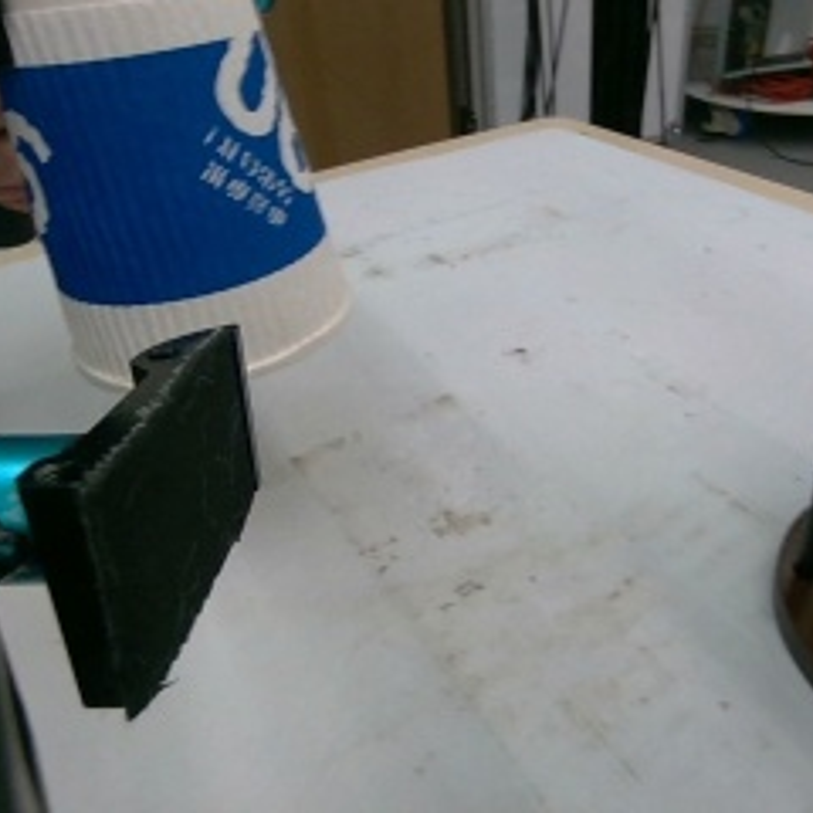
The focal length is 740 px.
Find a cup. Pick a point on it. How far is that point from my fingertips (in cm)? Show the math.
Where the fingertips would meet: at (538, 448), depth ≈ 11.2 cm
Cup: at (167, 188), depth ≈ 16.2 cm
Ahead = object depth − fingertip depth = 16.2 − 11.2 = 5.0 cm
Right of the fingertips ≈ -7.8 cm
Down from the fingertips ≈ -5.4 cm
Distance = √(ahead² + right² + down²) = √(5.0² + (-7.8)² + (-5.4)²) = 10.7 cm
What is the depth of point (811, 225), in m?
0.46
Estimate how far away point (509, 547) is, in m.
0.25
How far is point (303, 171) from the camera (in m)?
0.19
